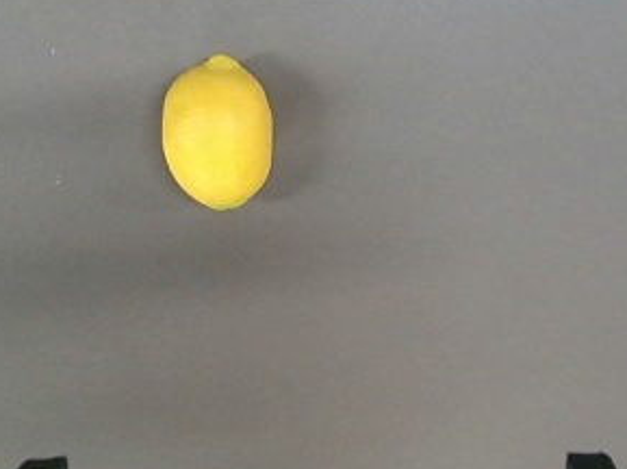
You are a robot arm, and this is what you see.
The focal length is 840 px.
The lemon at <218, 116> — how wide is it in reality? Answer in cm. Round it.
6 cm

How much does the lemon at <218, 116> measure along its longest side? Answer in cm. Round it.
9 cm

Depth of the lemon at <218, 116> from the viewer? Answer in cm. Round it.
47 cm

